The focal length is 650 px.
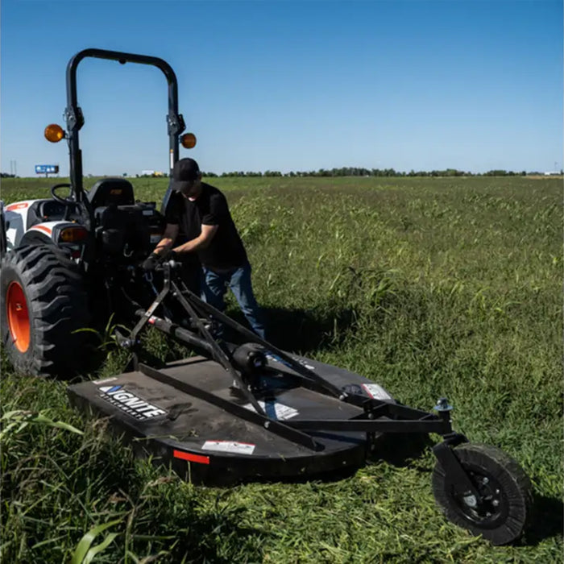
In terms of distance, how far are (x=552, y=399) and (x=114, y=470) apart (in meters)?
2.93

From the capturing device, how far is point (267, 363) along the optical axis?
13.4 feet

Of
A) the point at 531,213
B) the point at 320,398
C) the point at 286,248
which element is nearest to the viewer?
the point at 320,398

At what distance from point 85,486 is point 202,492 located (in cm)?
74

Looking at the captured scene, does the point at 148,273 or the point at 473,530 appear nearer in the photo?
the point at 473,530

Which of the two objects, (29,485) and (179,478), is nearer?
(29,485)

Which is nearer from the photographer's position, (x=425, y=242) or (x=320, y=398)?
(x=320, y=398)

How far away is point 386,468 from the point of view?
139 inches

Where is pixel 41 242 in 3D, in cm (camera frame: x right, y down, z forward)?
(-185, -30, 503)

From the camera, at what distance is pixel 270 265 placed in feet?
26.5

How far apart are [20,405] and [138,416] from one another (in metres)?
0.64

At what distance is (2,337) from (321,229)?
728 centimetres

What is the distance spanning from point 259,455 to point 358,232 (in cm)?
832

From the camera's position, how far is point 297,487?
3.32m

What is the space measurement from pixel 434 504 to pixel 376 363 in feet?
6.68

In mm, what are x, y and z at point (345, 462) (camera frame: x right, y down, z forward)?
(322, 921, 3334)

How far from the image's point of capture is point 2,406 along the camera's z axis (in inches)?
125

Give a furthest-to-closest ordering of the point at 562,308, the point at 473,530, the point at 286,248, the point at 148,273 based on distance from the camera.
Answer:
the point at 286,248, the point at 562,308, the point at 148,273, the point at 473,530

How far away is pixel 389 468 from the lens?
11.6ft

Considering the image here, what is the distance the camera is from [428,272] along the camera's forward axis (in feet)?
25.8

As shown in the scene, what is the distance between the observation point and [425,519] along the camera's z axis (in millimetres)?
3045

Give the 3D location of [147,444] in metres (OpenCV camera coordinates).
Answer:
(-0.71, 0.85, 3.42)

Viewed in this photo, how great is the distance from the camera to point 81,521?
2.41 m
